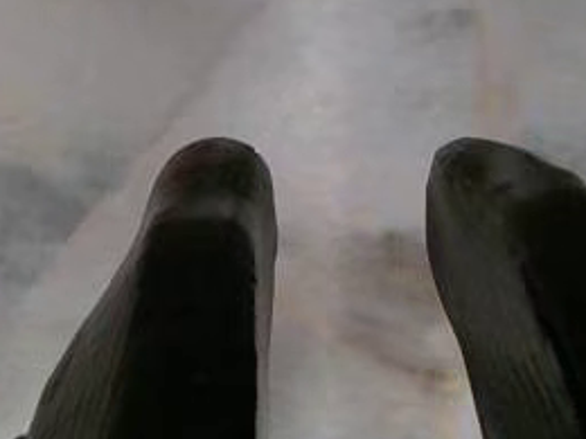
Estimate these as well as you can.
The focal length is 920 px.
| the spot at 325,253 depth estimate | 26 in. |
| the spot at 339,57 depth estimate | 26 in. |
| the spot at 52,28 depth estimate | 26 in. |
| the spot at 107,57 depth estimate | 26 in. |
